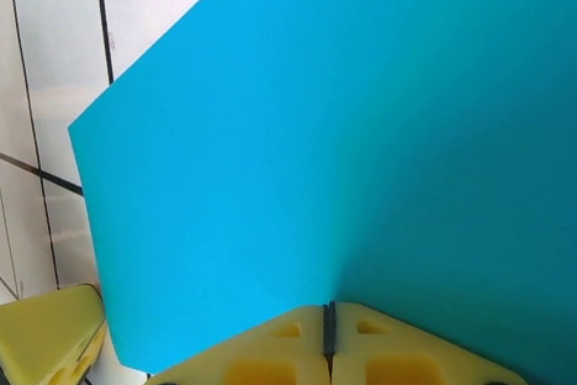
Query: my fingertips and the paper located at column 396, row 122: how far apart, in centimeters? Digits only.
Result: 4.4
